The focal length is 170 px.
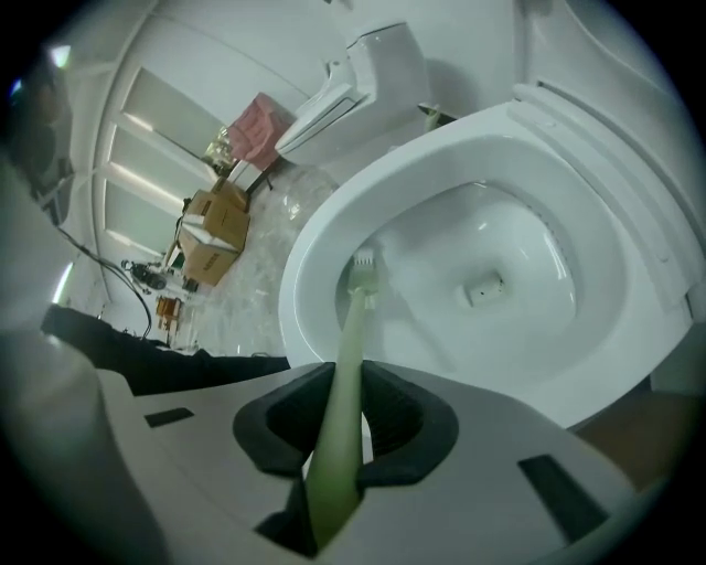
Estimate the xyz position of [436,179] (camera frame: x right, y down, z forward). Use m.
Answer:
(0.121, -0.144, 0.204)

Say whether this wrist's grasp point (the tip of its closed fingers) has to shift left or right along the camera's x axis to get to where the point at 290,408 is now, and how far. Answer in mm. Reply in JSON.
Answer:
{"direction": "left", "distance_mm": 21}

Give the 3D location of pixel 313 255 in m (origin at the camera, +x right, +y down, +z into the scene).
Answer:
(-0.055, -0.034, 0.232)

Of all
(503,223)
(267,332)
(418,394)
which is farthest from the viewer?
(267,332)

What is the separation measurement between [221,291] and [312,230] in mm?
1851

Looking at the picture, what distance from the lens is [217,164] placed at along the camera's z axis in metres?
1.536

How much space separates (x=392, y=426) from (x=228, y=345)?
63.07 inches

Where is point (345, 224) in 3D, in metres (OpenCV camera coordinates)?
(-0.010, -0.080, 0.236)

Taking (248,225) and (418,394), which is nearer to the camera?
(418,394)

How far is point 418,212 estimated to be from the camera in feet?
0.911

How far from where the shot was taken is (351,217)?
23.3cm

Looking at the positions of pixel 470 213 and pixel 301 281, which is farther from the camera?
pixel 470 213

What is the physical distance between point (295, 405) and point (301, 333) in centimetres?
12.8

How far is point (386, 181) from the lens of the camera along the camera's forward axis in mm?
205

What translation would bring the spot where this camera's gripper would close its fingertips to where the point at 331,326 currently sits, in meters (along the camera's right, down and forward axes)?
(-0.023, 0.014, 0.123)

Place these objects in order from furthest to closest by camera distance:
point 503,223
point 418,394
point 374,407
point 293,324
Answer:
point 503,223
point 293,324
point 374,407
point 418,394

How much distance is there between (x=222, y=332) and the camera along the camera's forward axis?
4.194 feet

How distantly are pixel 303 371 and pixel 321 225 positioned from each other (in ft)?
0.632

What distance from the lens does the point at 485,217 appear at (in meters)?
0.249

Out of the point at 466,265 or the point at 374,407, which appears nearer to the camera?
the point at 374,407

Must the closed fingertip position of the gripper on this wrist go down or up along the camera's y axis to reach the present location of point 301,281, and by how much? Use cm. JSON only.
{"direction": "up", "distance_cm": 4.9}

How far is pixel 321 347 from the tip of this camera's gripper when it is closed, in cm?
9.0

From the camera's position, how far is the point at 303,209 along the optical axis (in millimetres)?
1121

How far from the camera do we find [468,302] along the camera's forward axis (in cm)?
33.0

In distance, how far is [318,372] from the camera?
9.0 centimetres

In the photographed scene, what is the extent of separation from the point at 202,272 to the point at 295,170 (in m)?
1.428

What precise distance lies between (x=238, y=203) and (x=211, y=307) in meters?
1.239
